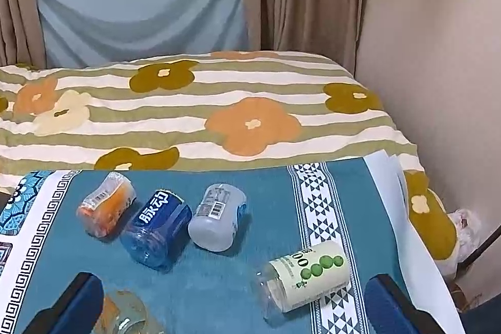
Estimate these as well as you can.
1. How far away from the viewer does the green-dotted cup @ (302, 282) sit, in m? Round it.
Roughly 0.32 m from the viewpoint.
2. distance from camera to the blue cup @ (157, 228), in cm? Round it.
About 38 cm from the camera.
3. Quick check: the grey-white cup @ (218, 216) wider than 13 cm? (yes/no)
no
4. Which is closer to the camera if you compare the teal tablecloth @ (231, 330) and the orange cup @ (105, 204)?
The teal tablecloth, I think.
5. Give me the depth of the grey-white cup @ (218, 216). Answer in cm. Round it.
It's 39 cm away.
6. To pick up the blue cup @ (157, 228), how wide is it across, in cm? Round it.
Close to 7 cm.
